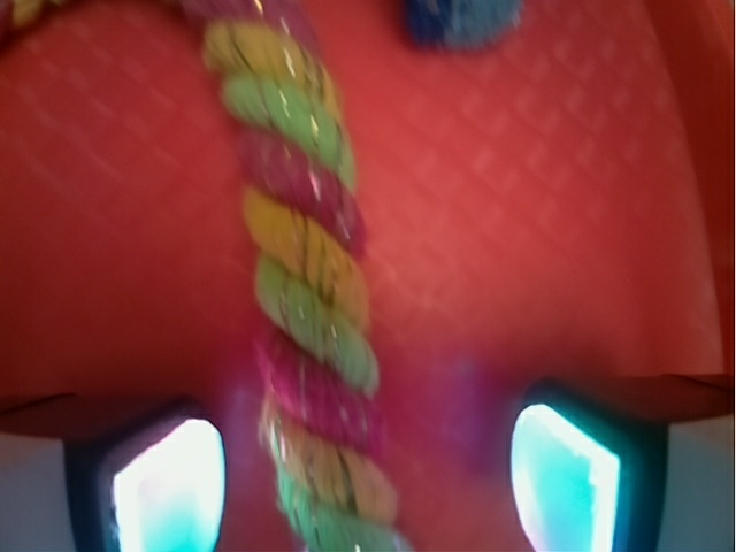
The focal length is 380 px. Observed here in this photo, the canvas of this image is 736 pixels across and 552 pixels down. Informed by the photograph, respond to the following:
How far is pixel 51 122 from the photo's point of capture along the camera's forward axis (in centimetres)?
6.7

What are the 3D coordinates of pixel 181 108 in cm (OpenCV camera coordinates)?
(-3.2, -3.3, 6.9)

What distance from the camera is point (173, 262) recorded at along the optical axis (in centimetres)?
6.8

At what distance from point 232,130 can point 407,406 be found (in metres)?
0.061

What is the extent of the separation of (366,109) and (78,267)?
2.40 inches

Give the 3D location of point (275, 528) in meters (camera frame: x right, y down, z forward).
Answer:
(-0.013, 0.044, 0.066)

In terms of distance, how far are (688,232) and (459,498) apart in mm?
74

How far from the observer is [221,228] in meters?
0.069

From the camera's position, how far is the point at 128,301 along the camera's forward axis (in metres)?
0.067

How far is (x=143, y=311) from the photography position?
0.067 m

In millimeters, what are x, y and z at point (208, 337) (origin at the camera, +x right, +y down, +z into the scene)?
(-25, 10, 68)

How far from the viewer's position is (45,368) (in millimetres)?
65

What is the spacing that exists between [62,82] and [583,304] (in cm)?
11.1

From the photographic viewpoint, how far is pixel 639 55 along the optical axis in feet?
0.254

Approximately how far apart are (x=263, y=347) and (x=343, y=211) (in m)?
0.028

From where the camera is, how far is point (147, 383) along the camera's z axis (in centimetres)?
6.6

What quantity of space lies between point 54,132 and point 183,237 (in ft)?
0.109

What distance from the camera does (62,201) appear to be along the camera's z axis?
6.7cm
